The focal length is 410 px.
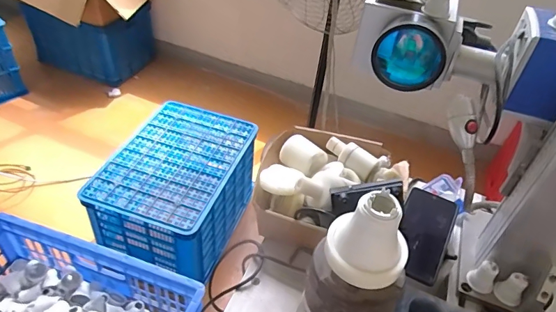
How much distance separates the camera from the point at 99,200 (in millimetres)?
1324

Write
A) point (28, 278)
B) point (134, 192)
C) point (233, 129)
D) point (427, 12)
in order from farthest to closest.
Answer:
point (233, 129)
point (134, 192)
point (28, 278)
point (427, 12)

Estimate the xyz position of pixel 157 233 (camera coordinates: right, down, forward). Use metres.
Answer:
(-0.385, 0.248, 1.296)

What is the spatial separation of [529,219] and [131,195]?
1.156 m

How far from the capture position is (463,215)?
653 mm

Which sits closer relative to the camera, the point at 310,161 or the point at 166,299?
the point at 310,161

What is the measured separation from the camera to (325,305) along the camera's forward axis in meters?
0.335

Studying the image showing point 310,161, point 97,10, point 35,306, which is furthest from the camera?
point 97,10

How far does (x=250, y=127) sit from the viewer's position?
1.654m

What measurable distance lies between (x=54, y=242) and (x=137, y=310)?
308 mm

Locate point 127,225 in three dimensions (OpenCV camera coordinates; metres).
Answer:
(-0.493, 0.228, 1.335)

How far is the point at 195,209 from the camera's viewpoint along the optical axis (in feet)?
4.279

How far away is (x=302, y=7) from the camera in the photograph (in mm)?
1567

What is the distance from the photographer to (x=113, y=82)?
2683 millimetres

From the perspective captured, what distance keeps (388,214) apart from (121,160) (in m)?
1.307

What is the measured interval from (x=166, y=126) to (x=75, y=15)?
3.076ft

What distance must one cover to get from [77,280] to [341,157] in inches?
33.30

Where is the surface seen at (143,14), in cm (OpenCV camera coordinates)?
(-77.9, -81.5, 235.1)

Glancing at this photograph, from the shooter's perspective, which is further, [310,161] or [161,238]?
[161,238]

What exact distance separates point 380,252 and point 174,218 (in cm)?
105.1

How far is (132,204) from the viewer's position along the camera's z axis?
1306 mm

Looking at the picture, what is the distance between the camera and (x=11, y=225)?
3.738ft

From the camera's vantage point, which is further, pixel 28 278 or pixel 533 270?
pixel 28 278
